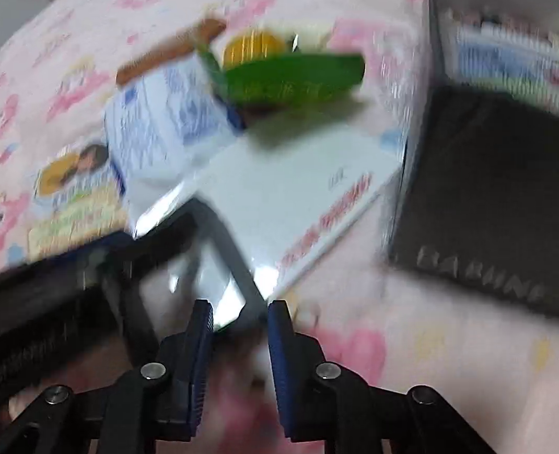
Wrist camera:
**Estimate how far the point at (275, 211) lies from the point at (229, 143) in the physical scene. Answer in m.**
0.057 metres

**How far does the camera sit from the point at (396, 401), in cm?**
6.8 centimetres

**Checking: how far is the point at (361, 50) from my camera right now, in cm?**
21.5 centimetres

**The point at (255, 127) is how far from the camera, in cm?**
20.0 centimetres

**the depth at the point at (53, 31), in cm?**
41.0 centimetres

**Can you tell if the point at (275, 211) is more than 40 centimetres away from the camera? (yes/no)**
no

